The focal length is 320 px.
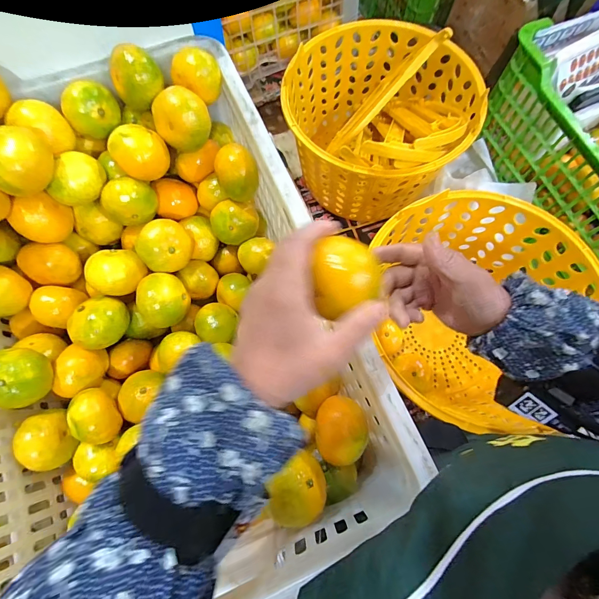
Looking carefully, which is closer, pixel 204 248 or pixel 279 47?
pixel 204 248

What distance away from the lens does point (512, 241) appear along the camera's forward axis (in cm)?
53.0

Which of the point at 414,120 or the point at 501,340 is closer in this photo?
the point at 501,340

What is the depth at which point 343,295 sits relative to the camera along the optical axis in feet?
0.710

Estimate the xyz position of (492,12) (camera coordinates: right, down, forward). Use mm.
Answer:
(351, -523, 590)

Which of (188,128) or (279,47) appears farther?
(279,47)

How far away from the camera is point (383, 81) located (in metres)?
0.665

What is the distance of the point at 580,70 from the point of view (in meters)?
0.531

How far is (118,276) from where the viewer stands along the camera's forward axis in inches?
15.25

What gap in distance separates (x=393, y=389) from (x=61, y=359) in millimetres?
391

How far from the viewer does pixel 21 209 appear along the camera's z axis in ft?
1.209

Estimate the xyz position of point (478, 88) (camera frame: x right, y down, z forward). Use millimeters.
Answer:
(305, -360, 552)

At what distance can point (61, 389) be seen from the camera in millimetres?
389

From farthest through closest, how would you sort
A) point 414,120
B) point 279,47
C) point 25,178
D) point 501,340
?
point 279,47
point 414,120
point 25,178
point 501,340

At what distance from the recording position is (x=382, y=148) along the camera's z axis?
0.456m

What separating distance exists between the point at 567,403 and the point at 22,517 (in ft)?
1.849

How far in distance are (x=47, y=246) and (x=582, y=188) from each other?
2.597 ft

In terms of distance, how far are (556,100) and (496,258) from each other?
25.1cm

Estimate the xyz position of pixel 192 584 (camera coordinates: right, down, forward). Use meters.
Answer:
(-0.061, 0.163, 0.185)

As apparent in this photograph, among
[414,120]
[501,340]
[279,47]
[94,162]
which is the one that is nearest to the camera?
[501,340]

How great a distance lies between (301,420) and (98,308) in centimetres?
28.4

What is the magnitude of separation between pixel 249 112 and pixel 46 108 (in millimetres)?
235

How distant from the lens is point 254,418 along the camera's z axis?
0.581 ft
